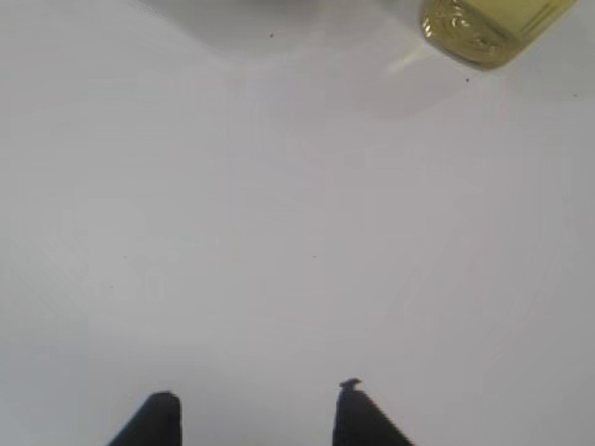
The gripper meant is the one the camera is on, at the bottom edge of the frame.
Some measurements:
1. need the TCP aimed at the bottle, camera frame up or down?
Up
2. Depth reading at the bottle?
13.1 inches
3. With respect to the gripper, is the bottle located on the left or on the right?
Right
